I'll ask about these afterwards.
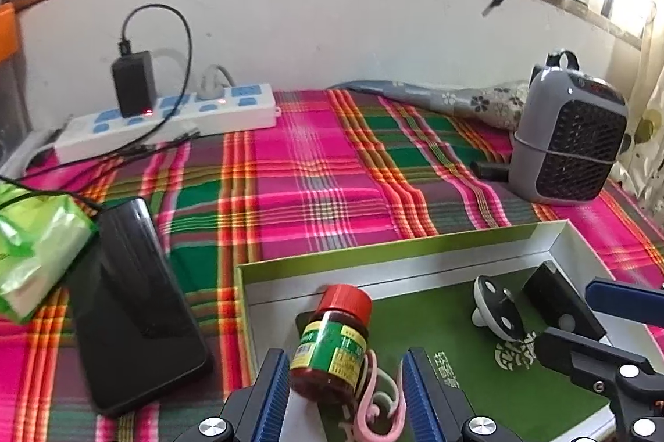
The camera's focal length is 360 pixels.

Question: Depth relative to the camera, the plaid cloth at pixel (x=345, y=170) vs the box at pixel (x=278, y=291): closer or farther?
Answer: farther

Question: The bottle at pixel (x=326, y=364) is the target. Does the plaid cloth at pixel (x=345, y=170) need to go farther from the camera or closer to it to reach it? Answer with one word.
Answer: closer

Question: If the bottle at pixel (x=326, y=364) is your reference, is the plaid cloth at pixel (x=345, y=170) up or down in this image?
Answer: up

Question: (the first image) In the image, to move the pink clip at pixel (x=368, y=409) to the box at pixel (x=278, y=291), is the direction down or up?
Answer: up

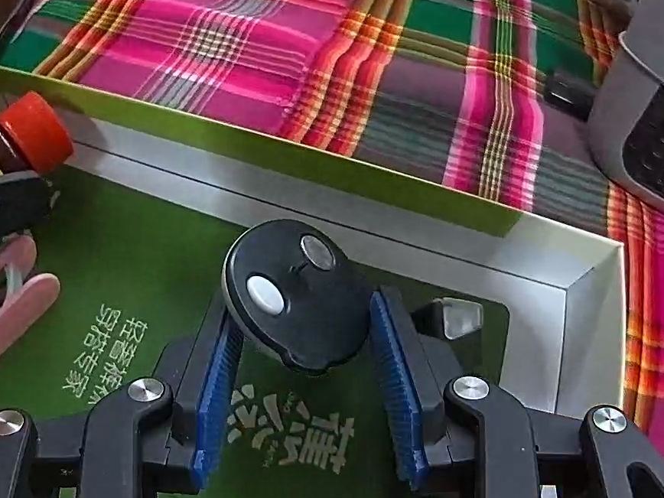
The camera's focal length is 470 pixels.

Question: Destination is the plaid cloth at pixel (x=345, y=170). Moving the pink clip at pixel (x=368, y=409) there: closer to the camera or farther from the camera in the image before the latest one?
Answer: farther

